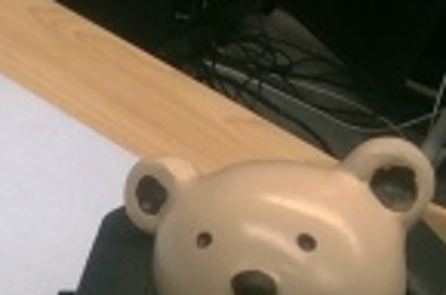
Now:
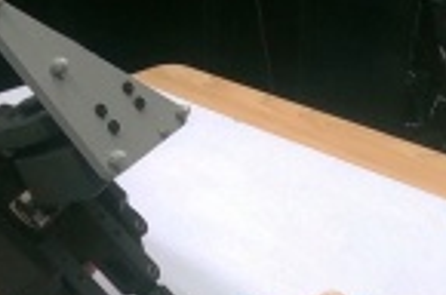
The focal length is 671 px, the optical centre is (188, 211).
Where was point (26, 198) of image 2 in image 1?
out of view
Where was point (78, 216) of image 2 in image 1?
out of view
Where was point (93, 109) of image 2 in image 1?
out of view
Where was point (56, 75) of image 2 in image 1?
out of view
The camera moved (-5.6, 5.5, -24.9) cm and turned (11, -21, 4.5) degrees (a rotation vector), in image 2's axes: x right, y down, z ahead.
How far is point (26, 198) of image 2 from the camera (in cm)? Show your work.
In image 1: out of view, so can't triangulate
Depth by eye ~ 26.0 cm
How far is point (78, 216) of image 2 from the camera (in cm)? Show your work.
In image 1: out of view, so can't triangulate
Depth by eye ~ 28.6 cm
